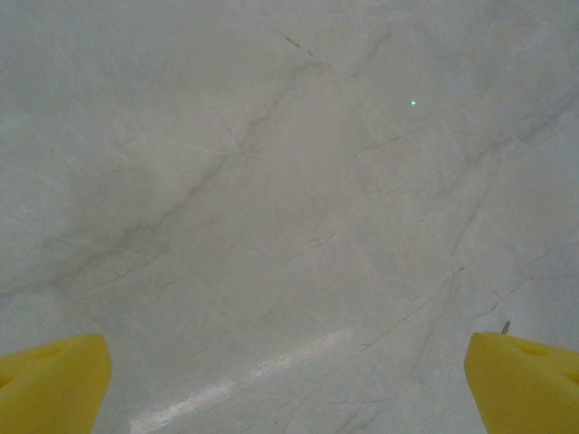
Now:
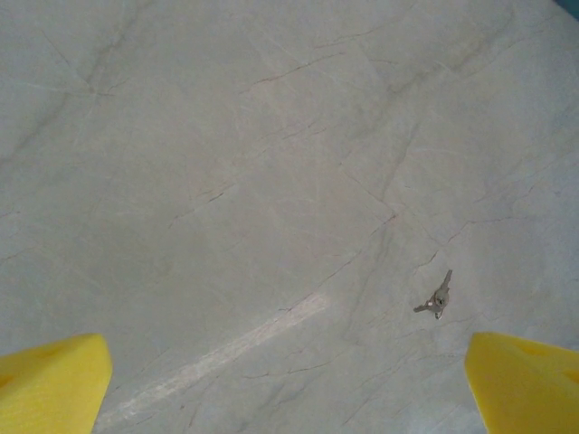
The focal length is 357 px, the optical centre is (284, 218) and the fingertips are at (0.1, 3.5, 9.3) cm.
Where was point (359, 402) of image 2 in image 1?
out of view
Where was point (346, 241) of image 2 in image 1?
[420, 288]
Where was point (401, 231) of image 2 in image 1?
[467, 283]
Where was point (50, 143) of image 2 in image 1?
[209, 193]
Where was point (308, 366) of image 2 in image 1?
[379, 398]
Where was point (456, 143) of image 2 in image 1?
[521, 205]
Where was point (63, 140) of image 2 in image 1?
[218, 191]
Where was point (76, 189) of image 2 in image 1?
[222, 231]
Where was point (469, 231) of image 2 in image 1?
[527, 286]
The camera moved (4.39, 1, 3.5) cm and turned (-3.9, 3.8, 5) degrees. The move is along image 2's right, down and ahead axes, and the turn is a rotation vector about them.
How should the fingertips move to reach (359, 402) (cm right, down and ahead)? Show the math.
In image 1: out of view, so can't triangulate
Estimated depth: about 24.6 cm
Right of the camera: about 5.3 cm
Down from the camera: about 12.9 cm
Offset = (right, down, depth) - fingertips = (5.3, 12.9, 24.6) - (0.1, 3.5, 9.3) = (5.2, 9.4, 15.3) cm
Between the fingers? no
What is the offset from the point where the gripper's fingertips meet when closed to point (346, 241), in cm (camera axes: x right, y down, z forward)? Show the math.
In image 1: (420, 288)
Lens distortion: small
With the camera's turn undone = (420, 288) rotated by (3.9, -3.8, -5) degrees = (397, 251)
Disparity in x = 397 - 346 = 51 px
Pixels from centre = 397 - 284 = 113 px
Depth = (focal length * move right - pixels from centre * move ahead) / disparity = (357 * 4.39 - 113 * 3.5) / 51 = (1567.23 - 395.5) / 51 = 1171.73 / 51 = 23.0 cm
Right of the camera = (x - centre x) * depth / focal length = (346 - 284) * 23.0 / 357 = 4.0 cm
Down from the camera = (y - centre y) * depth / focal length = (241 - 218) * 23.0 / 357 = 1.5 cm
Offset = (right, down, depth) - fingertips = (4.0, 1.5, 23.0) - (0.1, 3.5, 9.3) = (3.9, -2.0, 13.7) cm
Between the fingers? no
